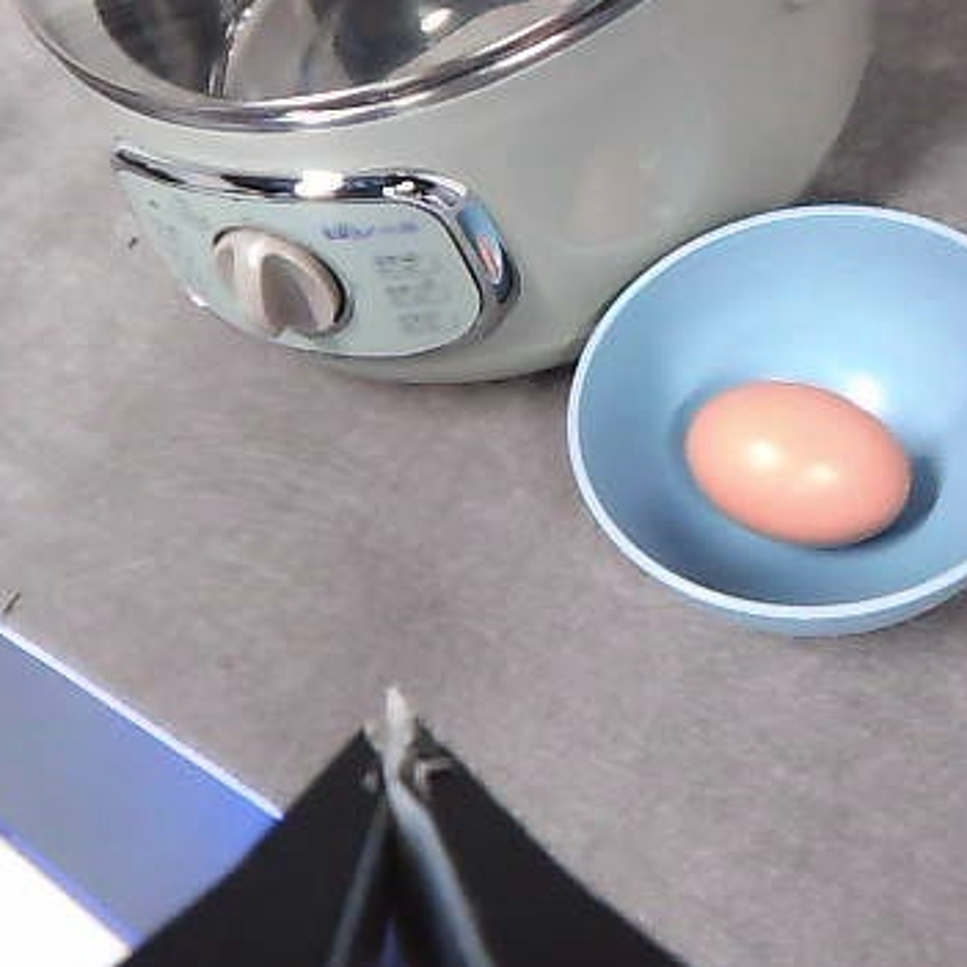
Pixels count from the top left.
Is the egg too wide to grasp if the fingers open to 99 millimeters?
No.
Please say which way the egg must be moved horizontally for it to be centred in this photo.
left
